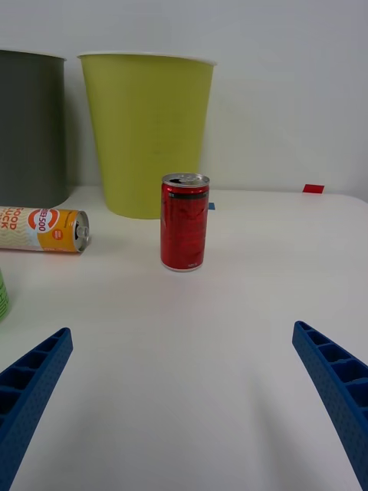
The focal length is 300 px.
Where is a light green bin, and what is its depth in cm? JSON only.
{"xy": [146, 132], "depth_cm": 42.4}
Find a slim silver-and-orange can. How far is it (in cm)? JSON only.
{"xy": [41, 229], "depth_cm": 35.4}
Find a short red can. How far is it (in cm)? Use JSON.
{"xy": [185, 222], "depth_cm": 32.1}
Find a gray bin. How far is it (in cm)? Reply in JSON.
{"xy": [30, 129], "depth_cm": 44.5}
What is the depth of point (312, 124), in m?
0.594
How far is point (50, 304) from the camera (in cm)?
29.5
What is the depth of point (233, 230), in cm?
46.9
